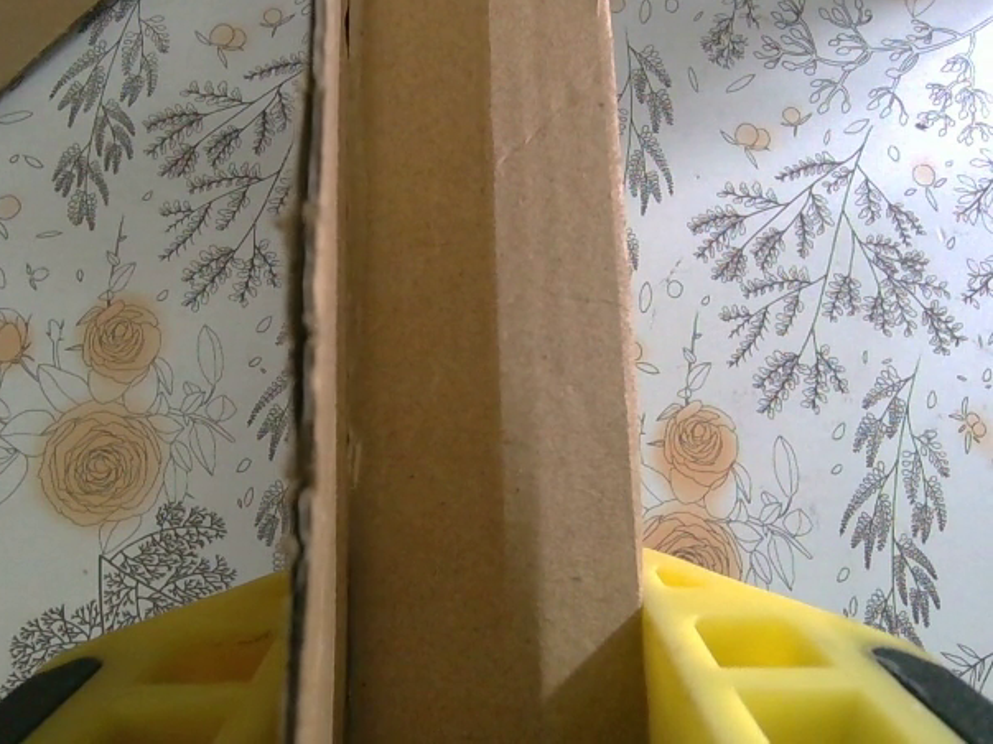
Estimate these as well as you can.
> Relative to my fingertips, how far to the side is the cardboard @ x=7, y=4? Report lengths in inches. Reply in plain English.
6.7 inches left to line up with the cardboard @ x=7, y=4.
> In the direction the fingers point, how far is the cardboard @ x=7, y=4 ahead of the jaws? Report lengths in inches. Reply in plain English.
7.5 inches in the pointing direction.
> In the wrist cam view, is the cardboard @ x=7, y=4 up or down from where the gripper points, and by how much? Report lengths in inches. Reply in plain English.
Target offset 3.3 inches up.
